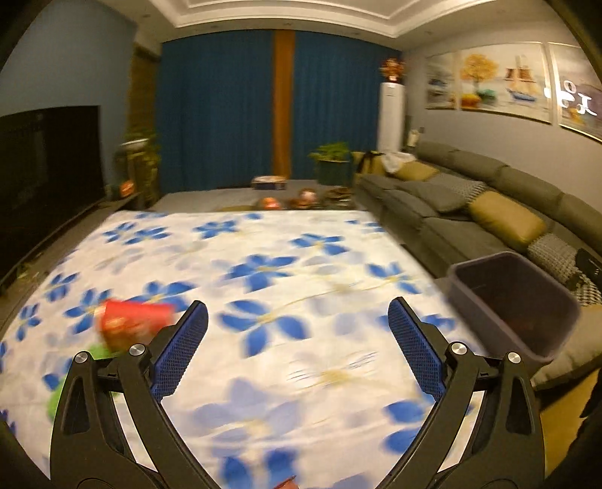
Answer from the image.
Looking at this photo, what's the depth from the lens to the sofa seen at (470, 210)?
142.0 cm
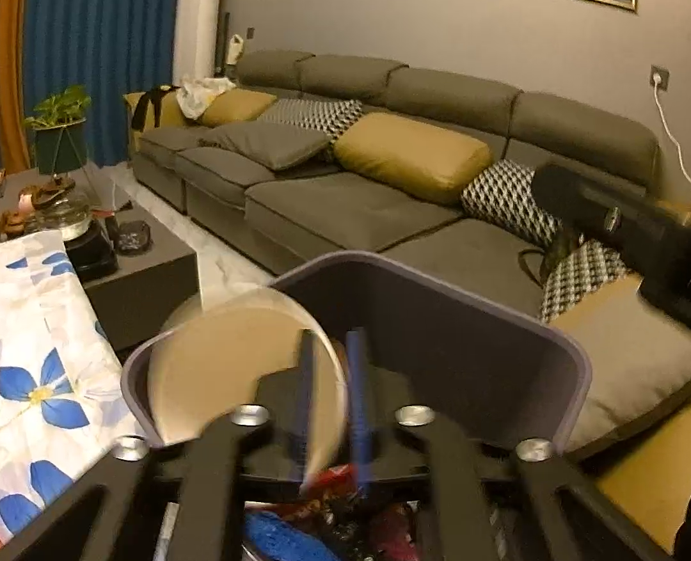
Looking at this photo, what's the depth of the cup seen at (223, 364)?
13.3 cm
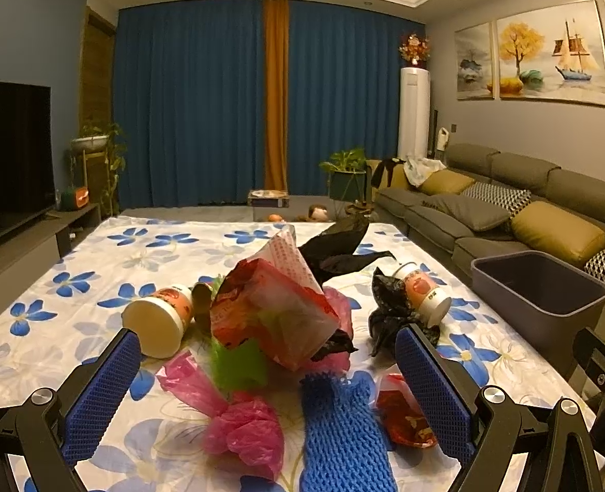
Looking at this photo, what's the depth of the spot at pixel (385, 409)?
26.2 cm
